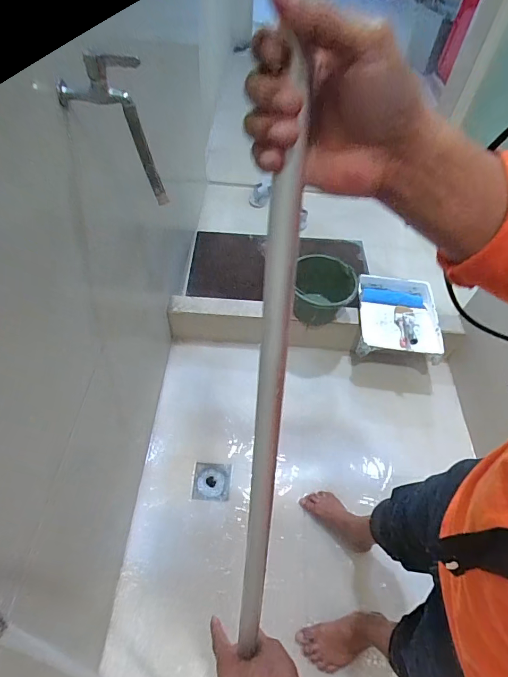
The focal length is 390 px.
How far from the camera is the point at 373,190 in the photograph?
0.28 m

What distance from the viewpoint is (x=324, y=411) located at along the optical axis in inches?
58.46

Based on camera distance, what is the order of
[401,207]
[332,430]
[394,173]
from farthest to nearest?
[332,430] > [401,207] > [394,173]

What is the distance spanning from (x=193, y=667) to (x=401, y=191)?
122.9 centimetres

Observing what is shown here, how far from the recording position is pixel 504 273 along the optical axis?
0.32 meters

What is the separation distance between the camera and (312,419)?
1.46m

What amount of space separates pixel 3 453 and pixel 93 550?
1.325 feet

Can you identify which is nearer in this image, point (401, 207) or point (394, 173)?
point (394, 173)

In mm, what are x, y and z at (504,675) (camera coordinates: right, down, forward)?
(196, 264, 307)

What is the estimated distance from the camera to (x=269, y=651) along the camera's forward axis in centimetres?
44.4

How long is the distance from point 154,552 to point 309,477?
54.1cm

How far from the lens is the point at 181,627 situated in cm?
103.6

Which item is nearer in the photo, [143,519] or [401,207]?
[401,207]

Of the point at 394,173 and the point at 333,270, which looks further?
the point at 333,270

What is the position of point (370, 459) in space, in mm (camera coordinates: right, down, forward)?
(417, 432, 1394)

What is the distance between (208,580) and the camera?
1099mm

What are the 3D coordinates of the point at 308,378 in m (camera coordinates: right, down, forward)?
(0.215, 0.159, 1.544)

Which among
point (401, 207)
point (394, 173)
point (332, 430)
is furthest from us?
point (332, 430)

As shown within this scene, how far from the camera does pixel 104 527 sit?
1.25 meters

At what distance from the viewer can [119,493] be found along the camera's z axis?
1.32 m

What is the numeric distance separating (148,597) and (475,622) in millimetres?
986

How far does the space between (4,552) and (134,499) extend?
1.271 ft

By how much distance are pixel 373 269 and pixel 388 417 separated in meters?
0.78
